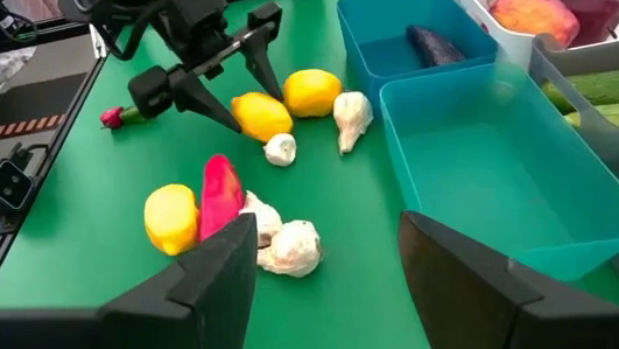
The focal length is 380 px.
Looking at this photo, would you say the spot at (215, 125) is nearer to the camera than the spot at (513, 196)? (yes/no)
no
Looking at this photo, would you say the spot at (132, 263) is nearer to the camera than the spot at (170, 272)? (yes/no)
no
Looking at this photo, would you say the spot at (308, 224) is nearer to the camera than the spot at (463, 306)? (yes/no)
no
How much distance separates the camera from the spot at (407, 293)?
roughly 28.9 cm
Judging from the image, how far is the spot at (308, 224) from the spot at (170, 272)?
roughly 23.6 cm
